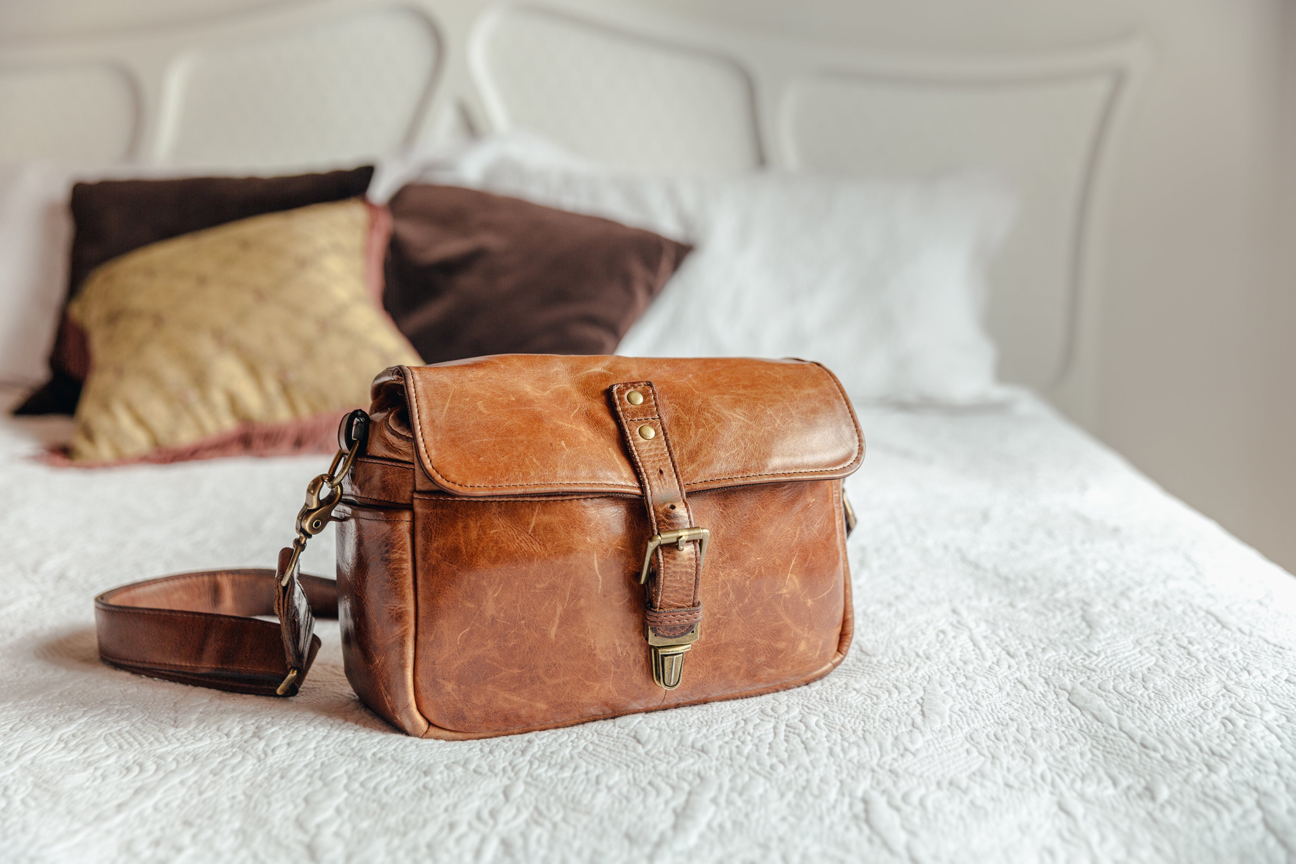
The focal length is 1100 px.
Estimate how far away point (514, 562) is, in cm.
52.4
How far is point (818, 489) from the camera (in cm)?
59.3
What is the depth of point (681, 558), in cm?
53.7
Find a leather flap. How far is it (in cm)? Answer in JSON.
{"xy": [583, 435], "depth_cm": 54.1}
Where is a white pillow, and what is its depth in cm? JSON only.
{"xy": [786, 263], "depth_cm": 120.6}
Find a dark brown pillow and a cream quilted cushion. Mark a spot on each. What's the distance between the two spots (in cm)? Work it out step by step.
Dark brown pillow: pixel (162, 220), depth ~ 114.8 cm
Cream quilted cushion: pixel (230, 332), depth ~ 96.3 cm
Offset in the image plane ~ 19.3 cm
Depth offset = 114.8 - 96.3 = 18.5 cm
Total distance = sqrt(offset in the image plane**2 + depth offset**2) = sqrt(19.3**2 + 18.5**2) = 26.7 cm
